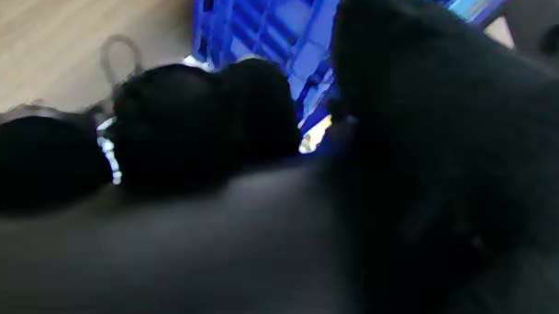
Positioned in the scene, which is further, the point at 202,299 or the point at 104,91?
the point at 104,91

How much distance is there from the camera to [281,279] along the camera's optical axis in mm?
64

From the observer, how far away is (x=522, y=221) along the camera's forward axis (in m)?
0.065

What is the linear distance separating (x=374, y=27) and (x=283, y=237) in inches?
1.57

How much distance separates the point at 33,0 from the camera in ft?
0.928

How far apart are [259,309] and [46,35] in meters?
0.318

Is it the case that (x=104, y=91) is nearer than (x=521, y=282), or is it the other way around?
(x=521, y=282)

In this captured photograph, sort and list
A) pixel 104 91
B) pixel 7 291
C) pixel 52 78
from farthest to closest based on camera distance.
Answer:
pixel 104 91, pixel 52 78, pixel 7 291

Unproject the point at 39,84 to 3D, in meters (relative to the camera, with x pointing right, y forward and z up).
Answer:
(-0.182, 0.365, 0.054)

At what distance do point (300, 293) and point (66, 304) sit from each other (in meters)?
0.027

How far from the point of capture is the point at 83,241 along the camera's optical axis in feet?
0.197

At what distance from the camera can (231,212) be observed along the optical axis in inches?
2.67

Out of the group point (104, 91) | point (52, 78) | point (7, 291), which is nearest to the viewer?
point (7, 291)

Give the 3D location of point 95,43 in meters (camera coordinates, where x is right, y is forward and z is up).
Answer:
(-0.143, 0.374, 0.088)

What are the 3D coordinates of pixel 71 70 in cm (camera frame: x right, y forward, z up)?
(-16.4, 38.1, 6.8)

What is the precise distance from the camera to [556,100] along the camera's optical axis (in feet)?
0.227

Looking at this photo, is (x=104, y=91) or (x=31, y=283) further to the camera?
(x=104, y=91)

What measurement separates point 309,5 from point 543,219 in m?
0.228

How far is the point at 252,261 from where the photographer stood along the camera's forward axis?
6.4 cm

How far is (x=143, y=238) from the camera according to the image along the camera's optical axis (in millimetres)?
63

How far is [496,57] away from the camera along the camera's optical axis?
7.5 centimetres

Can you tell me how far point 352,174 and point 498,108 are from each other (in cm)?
2.2
